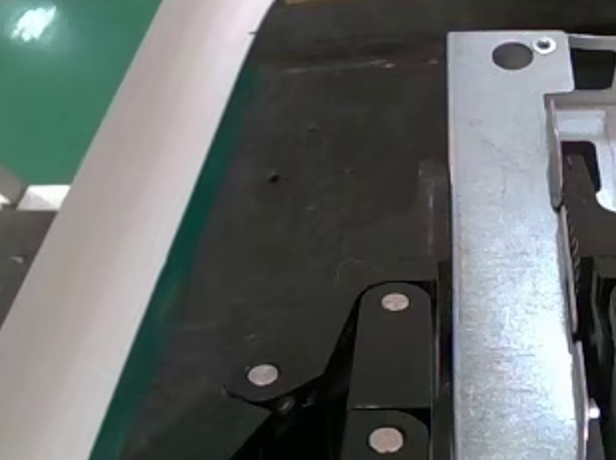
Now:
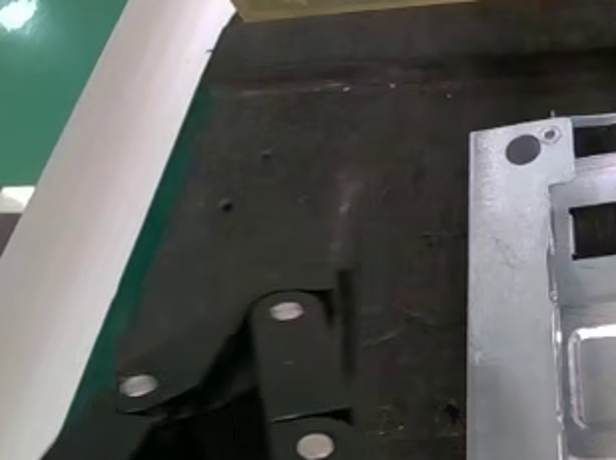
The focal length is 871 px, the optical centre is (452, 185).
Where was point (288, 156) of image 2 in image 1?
[333, 129]
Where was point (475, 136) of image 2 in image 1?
moved
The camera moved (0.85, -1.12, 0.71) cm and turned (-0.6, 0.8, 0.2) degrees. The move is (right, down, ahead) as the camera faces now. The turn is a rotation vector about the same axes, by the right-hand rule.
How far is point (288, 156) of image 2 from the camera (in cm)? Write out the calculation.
Match in image 1: (333, 129)
Lens distortion: small
Without the rotation = (333, 129) rotated by (0.6, -0.8, -0.2) degrees = (320, 120)
Disparity in y = 120 - 156 = -36 px
Pixels from centre = 120 - 185 = -65 px
Depth = (focal length * move down - pixels from centre * move ahead) / disparity = (871 * (-1.12) - (-65) * 0.71) / (-36) = (-975.52 - (-46.15)) / (-36) = -929.37 / (-36) = 25.8 cm
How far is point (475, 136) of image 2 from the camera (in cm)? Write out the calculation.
Match in image 1: it moved, so can't triangulate
Depth by eye ≈ 23.2 cm
